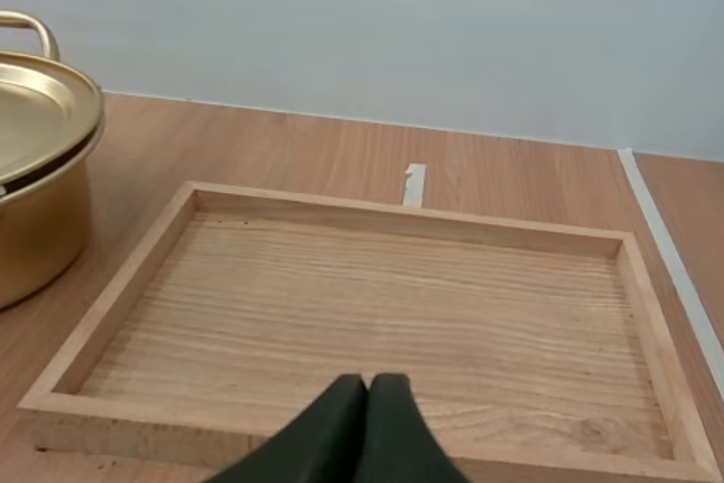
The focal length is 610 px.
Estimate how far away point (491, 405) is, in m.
0.26
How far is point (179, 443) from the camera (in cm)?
22.5
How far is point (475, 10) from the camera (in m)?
0.43
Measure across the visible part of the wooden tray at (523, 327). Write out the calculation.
Real span: about 25.9 cm
Opposite edges: (89, 311), (683, 379)
Apparent span = sqrt((683 - 89)^2 + (379 - 311)^2) = 598 px
